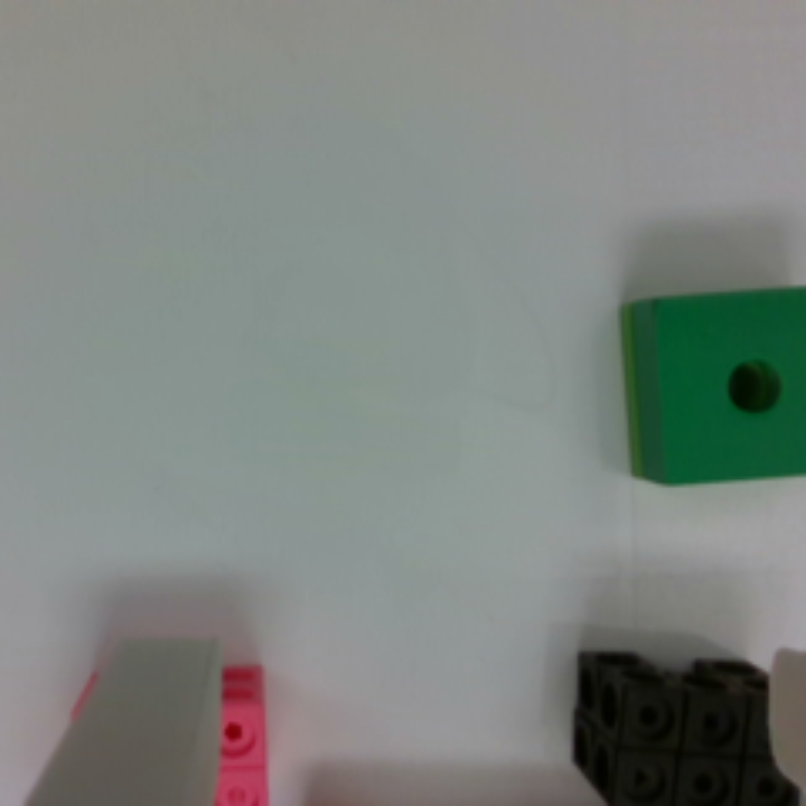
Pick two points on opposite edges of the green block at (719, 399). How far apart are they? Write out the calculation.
True size ≈ 5.6 cm
Edge pixels: (712, 297), (725, 478)
Size in the image = √((725 - 712)² + (478 - 297)²) = 181 px
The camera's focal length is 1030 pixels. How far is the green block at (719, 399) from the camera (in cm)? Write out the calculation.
Distance from the camera = focal length · true size / size in the image = 1030 · 5.6 / 181 = 31.9 cm
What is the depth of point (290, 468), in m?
0.35
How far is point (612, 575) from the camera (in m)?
0.35
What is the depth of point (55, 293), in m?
0.35
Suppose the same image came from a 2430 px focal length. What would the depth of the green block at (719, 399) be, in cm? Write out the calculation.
Distance from the camera = focal length · true size / size in the image = 2430 · 5.6 / 181 = 75.2 cm
